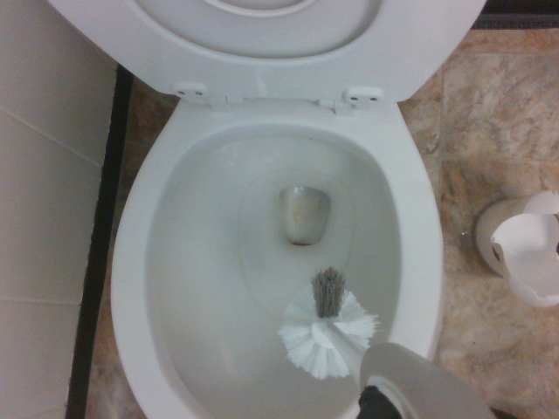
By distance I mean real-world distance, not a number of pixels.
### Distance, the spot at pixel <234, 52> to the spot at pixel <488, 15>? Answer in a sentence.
distance from the spot at pixel <234, 52> to the spot at pixel <488, 15> is roughly 25.2 inches

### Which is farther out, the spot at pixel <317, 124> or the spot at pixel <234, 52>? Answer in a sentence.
Of the spot at pixel <317, 124> and the spot at pixel <234, 52>, the more remote from the camera is the spot at pixel <317, 124>.

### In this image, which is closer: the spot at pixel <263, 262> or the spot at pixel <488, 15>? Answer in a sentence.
Between the spot at pixel <263, 262> and the spot at pixel <488, 15>, the one more in the foreground is the spot at pixel <263, 262>.

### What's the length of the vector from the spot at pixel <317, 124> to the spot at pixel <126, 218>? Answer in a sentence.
The spot at pixel <317, 124> and the spot at pixel <126, 218> sit about 9.6 inches from each other.

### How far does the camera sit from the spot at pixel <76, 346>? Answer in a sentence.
The z-distance from the camera to the spot at pixel <76, 346> is 37.3 inches.

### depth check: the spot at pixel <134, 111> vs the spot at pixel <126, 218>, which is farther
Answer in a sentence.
Given the spot at pixel <134, 111> and the spot at pixel <126, 218>, the farther one from the lens is the spot at pixel <134, 111>.

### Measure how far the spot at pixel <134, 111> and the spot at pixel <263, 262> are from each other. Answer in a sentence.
Taking depth into account, the spot at pixel <134, 111> and the spot at pixel <263, 262> are 18.5 inches apart.

